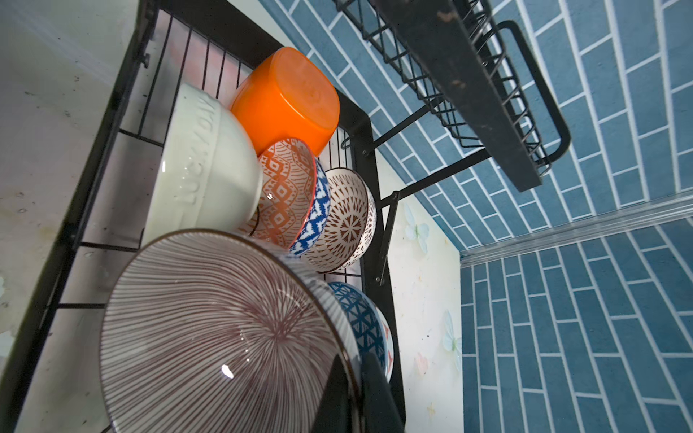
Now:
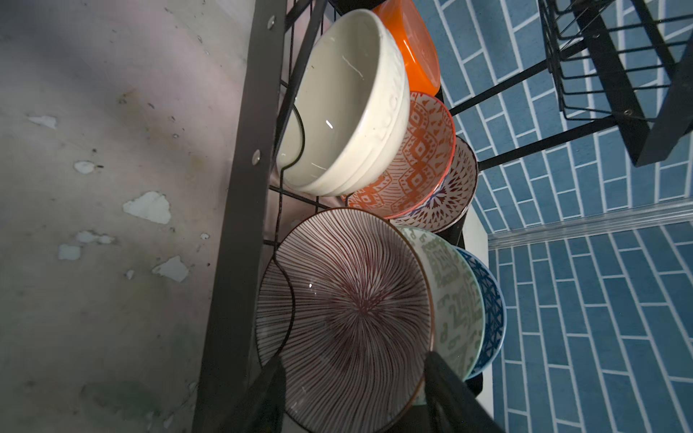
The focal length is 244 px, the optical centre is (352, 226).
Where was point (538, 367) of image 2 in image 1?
[513, 392]
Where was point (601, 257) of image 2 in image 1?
[570, 268]
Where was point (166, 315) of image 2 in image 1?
out of view
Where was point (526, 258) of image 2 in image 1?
[500, 273]
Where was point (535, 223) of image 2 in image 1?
[505, 237]
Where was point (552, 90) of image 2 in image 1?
hidden
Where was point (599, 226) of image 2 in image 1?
[567, 235]
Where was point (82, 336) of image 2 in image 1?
out of view
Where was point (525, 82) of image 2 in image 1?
hidden
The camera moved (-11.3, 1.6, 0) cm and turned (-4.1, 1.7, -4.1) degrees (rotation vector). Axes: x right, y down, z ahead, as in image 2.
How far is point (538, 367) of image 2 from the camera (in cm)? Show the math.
Same point in image 1: (513, 392)
Lens distortion: small, but non-square pixels can throw off triangulation
Estimated depth ≈ 52.3 cm
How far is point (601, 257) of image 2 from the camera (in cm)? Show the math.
Same point in image 1: (570, 268)
Lens distortion: small
Without the rotation = (570, 268) rotated by (4.1, -1.7, 4.1) degrees = (552, 264)
Disparity in x = 552 − 601 = -49 px
Pixels from centre = 552 − 352 = 200 px
Depth = (focal length × move right − pixels from centre × move ahead) / disparity = (244 × (-11.3) − 200 × 0) / (-49) = (-2757.2 − 0) / (-49) = -2757.2 / (-49) = 56.3 cm
